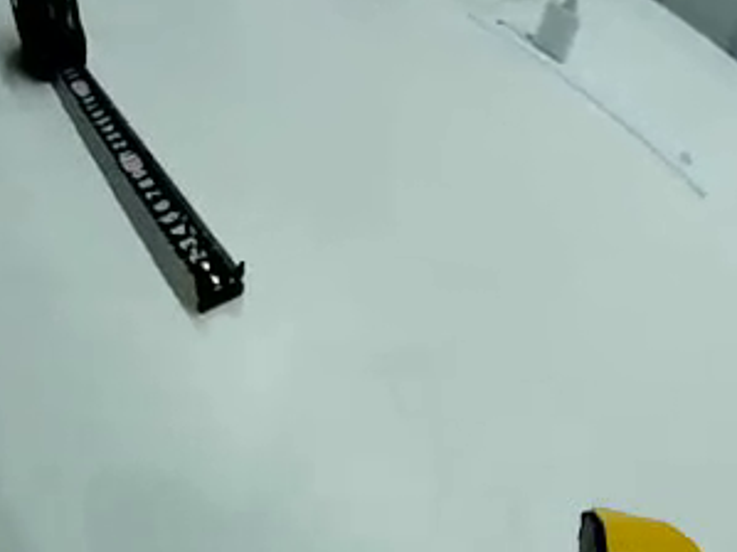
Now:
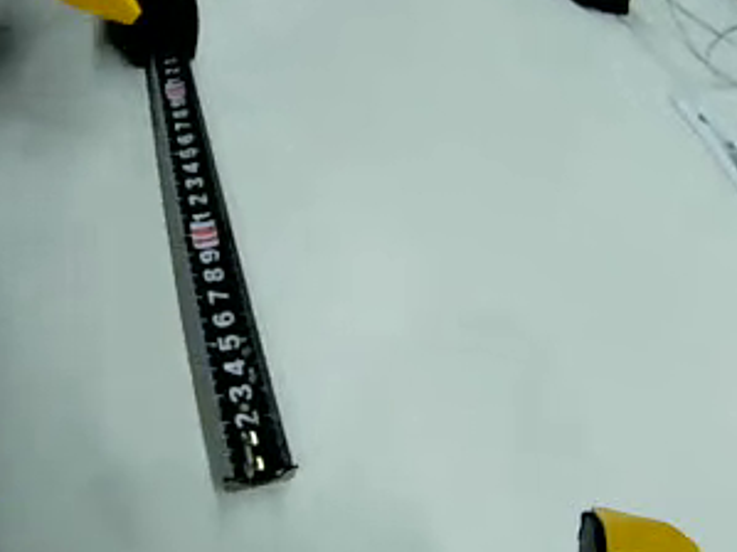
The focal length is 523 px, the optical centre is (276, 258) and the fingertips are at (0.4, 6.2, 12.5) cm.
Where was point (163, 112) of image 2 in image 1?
[78, 106]
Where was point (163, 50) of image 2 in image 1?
[62, 66]
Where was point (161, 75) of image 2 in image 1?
[66, 81]
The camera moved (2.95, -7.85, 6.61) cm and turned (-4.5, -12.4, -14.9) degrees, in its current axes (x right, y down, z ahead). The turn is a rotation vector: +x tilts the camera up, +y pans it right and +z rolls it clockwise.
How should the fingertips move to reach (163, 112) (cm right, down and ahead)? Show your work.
Same point in image 1: (78, 106)
Lens distortion: too large to triangulate
Depth by eye ≈ 25.6 cm
Right of the camera ≈ -5.7 cm
Down from the camera ≈ -7.5 cm
Offset = (right, down, depth) - fingertips = (-5.7, -7.5, 25.6) - (0.4, 6.2, 12.5) = (-6.1, -13.7, 13.1) cm
Is that point where the fingertips would close? no
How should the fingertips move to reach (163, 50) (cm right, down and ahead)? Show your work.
Same point in image 1: (62, 66)
Lens distortion: too large to triangulate
Depth by eye ≈ 28.3 cm
Right of the camera ≈ -6.5 cm
Down from the camera ≈ -12.2 cm
Offset = (right, down, depth) - fingertips = (-6.5, -12.2, 28.3) - (0.4, 6.2, 12.5) = (-6.9, -18.4, 15.8) cm
Is that point where the fingertips would close? no
